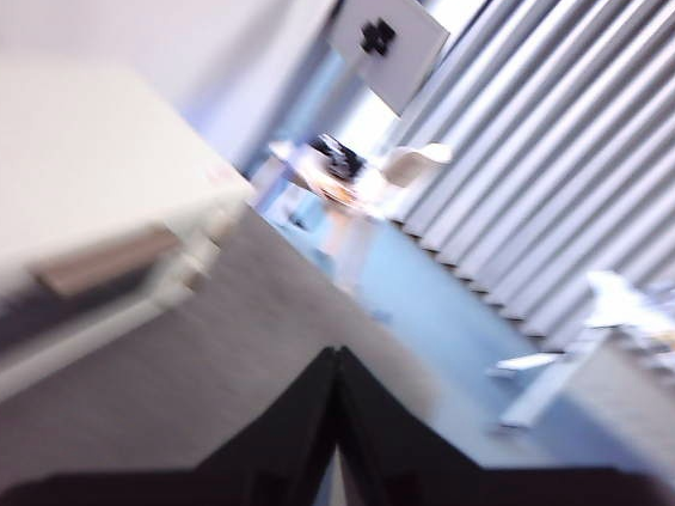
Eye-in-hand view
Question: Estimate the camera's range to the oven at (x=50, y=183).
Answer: 412 mm.

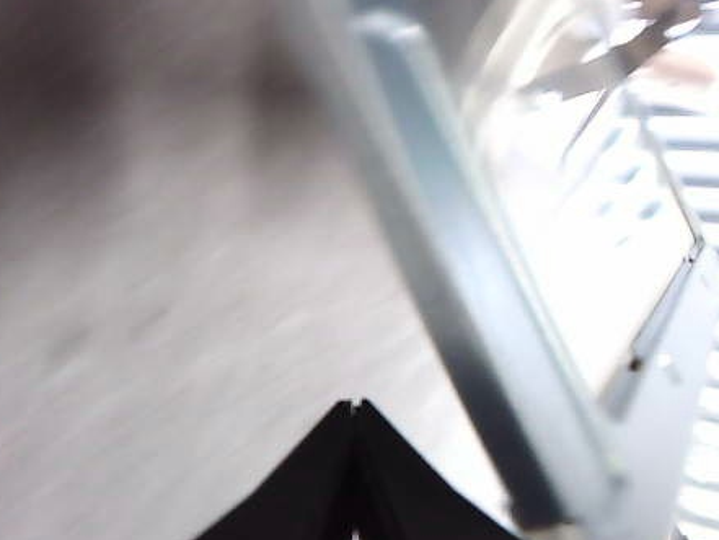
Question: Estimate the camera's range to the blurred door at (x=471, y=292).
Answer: 149 mm.

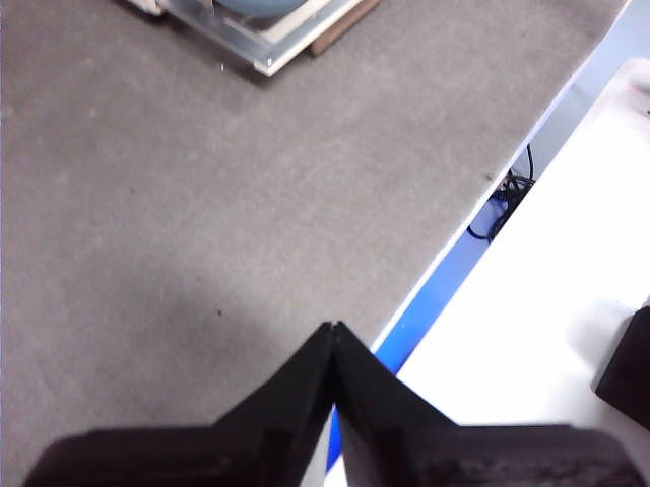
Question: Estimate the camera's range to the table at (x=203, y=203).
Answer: 418 mm.

